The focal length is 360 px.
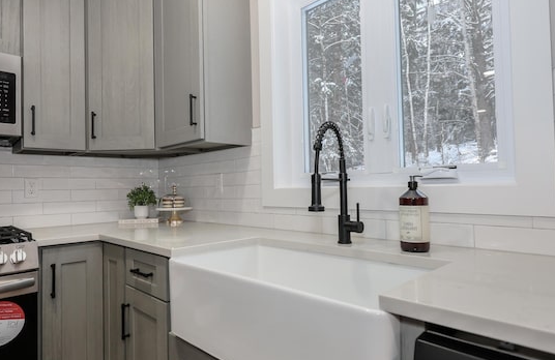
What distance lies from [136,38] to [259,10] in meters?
0.79

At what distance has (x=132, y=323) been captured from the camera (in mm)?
1643

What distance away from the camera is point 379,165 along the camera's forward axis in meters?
1.61

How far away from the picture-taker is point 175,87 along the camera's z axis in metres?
2.03

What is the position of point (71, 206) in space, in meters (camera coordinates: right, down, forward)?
(-1.38, 0.18, 2.36)

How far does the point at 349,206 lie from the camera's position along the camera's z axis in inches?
64.8

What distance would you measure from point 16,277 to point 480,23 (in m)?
2.18

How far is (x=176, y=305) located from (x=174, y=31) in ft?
4.94

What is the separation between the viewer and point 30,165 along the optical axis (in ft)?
7.21

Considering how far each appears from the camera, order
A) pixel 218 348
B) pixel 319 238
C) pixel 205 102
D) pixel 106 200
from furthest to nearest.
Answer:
pixel 106 200, pixel 205 102, pixel 319 238, pixel 218 348

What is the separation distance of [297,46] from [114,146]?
1254 millimetres

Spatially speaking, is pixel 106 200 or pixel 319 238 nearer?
pixel 319 238

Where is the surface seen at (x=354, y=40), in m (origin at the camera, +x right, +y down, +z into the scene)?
(0.37, -0.68, 1.77)

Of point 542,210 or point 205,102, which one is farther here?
point 205,102

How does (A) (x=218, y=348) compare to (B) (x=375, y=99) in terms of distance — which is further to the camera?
(B) (x=375, y=99)

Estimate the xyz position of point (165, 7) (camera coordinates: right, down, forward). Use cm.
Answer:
(-67, -102, 209)

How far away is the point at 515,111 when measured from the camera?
3.96ft

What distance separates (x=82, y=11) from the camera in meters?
2.13

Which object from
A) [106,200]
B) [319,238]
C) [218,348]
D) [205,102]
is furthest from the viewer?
[106,200]

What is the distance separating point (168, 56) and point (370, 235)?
1.50 meters

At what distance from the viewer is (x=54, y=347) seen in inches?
67.2

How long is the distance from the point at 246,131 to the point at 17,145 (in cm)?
134

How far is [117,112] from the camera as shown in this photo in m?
2.18
